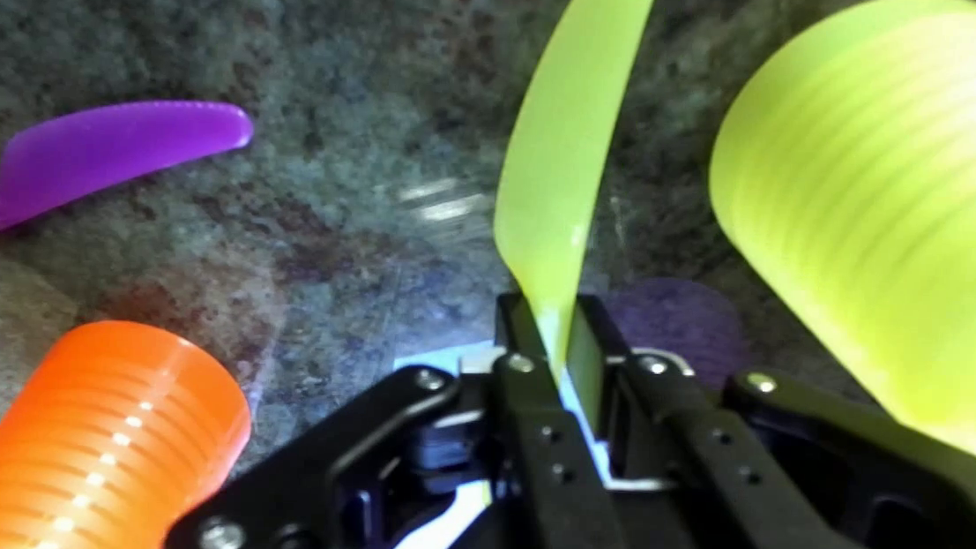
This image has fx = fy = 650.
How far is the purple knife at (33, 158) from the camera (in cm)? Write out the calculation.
Real size ≈ 2.3 cm
Edges: (22, 131), (53, 207)
Size in the image = √((53 - 22)² + (207 - 131)²) = 82 px
Distance from the camera = focal length × real size / size in the image = 650 × 2.3 / 82 = 18.2 cm
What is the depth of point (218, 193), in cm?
18.9
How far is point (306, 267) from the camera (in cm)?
20.0
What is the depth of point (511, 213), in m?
0.157
